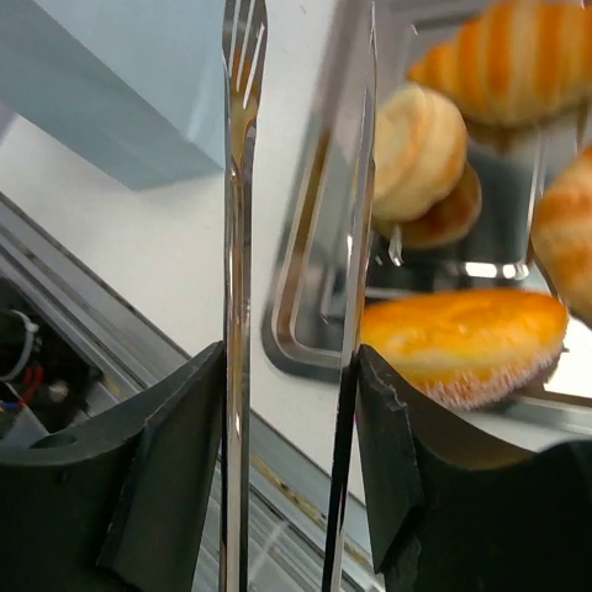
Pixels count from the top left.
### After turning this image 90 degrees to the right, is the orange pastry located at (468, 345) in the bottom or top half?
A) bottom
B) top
A)

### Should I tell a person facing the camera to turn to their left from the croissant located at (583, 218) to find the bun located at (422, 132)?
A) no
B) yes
A)

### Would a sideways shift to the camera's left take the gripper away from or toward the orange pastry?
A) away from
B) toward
A)

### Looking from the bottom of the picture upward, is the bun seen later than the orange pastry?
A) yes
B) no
A)

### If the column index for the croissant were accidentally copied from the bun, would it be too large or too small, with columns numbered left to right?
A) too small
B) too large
A)

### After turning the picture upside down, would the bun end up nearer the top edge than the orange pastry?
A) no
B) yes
A)

